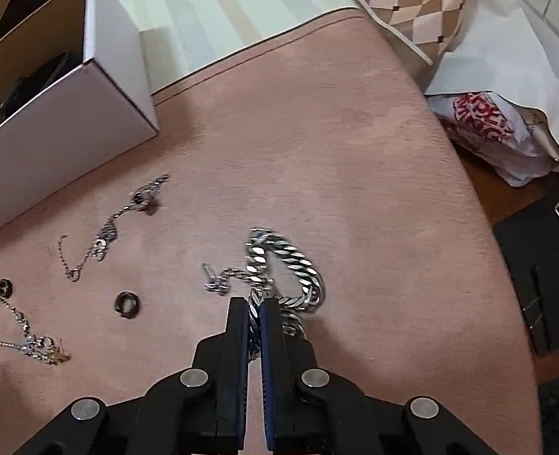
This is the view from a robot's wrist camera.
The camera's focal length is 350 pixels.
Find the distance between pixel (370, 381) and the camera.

136 millimetres

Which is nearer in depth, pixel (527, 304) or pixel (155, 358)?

Pixel (155, 358)

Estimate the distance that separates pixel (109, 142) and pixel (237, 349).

151 millimetres

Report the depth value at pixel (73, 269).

180 millimetres

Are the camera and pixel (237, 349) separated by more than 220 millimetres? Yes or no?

No

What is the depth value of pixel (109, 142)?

183 millimetres

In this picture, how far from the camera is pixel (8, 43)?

181 millimetres

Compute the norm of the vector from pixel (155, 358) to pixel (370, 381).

101 millimetres

